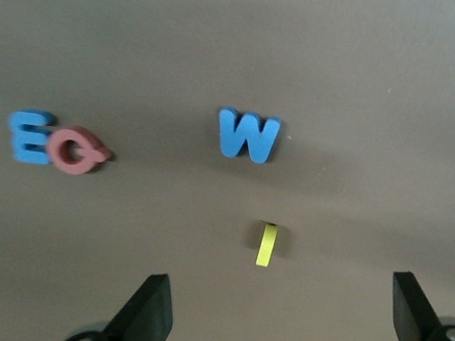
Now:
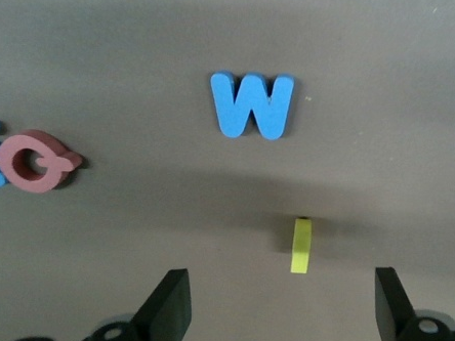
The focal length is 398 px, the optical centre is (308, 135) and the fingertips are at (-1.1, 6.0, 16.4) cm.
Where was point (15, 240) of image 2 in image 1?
[46, 207]
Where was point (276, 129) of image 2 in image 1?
[261, 156]
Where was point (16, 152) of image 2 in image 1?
[63, 141]
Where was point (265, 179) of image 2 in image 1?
[248, 191]
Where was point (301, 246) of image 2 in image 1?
[267, 245]
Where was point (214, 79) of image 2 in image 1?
[222, 113]
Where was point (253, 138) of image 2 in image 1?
[243, 159]
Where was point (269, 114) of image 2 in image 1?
[258, 144]
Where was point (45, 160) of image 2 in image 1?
[83, 150]
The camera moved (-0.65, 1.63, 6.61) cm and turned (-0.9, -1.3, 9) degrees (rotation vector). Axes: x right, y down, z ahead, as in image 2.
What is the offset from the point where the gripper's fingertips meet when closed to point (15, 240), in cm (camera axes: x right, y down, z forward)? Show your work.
Same point in image 1: (46, 207)
Lens distortion: small
Without the rotation = (46, 207) rotated by (0.9, 1.3, -9) degrees = (73, 238)
Parallax in x = 73 - 15 = 58 px
Pixels from centre = 73 - 308 = -235 px
Depth = (focal length * move right - pixels from centre * move ahead) / parallax = (398 * (-0.65) - (-235) * 6.61) / 58 = (-258.7 - (-1553.35)) / 58 = 1294.65 / 58 = 22.3 cm
Right of the camera ≈ -16.7 cm
Down from the camera ≈ 5.9 cm
Offset = (right, down, depth) - fingertips = (-16.7, 5.9, 22.3) - (-1.1, 6.0, 16.4) = (-15.6, -0.1, 5.9) cm
Between the fingers? no
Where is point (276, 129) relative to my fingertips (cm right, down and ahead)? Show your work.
Same point in image 1: (261, 156)
Lens distortion: small
Without the rotation = (261, 156) rotated by (0.9, 1.3, -9) degrees = (273, 156)
Parallax in y = 156 - 129 = 27 px
Pixels from centre = 156 - 135 = 21 px
Depth = (focal length * move down - pixels from centre * move ahead) / parallax = (398 * 1.63 - 21 * 6.61) / 27 = (648.74 - 138.81) / 27 = 509.93 / 27 = 18.9 cm
Right of the camera = (x - centre x) * depth / focal length = (276 - 308) * 18.9 / 398 = -1.5 cm
Down from the camera = (y - centre y) * depth / focal length = (129 - 135) * 18.9 / 398 = -0.3 cm
Offset = (right, down, depth) - fingertips = (-1.5, -0.3, 18.9) - (-1.1, 6.0, 16.4) = (-0.4, -6.3, 2.5) cm
Between the fingers? no
